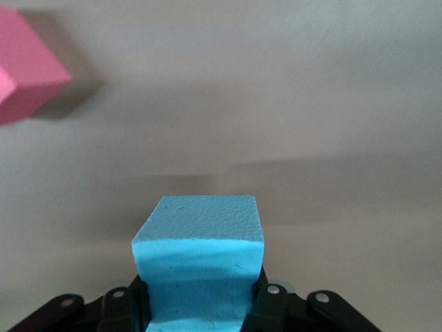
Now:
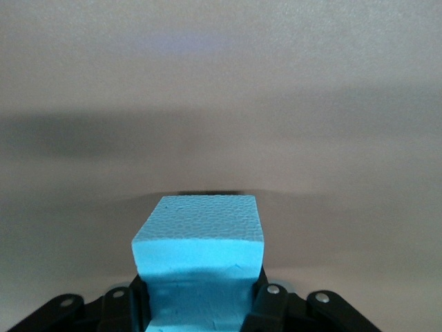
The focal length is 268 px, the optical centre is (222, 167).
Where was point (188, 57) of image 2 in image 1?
hidden
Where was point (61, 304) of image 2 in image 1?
on the gripper
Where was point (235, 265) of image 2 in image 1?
moved
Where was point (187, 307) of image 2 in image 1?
moved
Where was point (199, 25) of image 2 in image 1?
hidden
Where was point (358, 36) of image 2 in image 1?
hidden
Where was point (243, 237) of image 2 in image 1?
moved
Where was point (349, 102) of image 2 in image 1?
hidden
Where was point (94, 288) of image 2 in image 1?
out of view
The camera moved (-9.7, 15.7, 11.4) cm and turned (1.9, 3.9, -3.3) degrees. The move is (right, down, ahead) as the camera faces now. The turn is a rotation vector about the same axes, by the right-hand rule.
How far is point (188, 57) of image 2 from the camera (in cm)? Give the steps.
In image 1: hidden, so can't triangulate
Depth ≈ 15.6 cm
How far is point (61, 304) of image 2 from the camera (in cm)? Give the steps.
In image 1: it moves with the camera, so can't triangulate
Depth ≈ 10.3 cm
